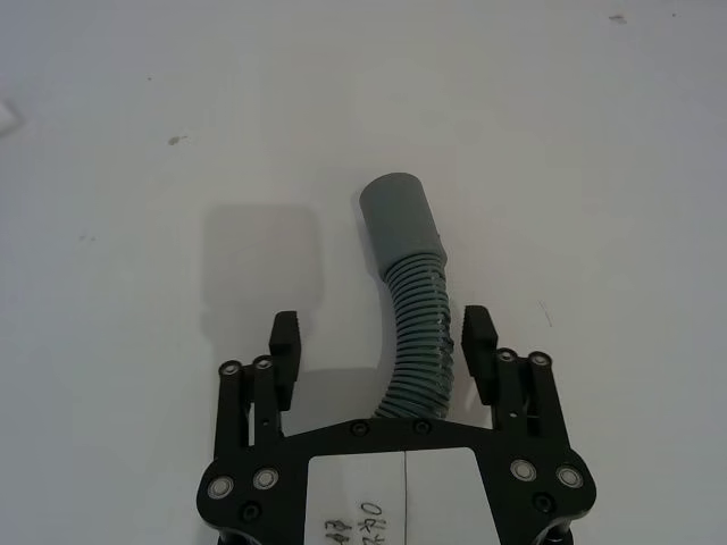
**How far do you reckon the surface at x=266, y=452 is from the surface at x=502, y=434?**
2.4 inches

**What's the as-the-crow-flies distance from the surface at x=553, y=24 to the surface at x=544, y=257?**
5.9 inches

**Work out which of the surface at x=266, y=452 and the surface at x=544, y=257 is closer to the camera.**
the surface at x=266, y=452

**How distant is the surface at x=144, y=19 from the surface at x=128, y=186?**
4.1 inches

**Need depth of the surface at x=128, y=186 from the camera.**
7.6 inches

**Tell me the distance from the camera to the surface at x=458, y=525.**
3.7 inches

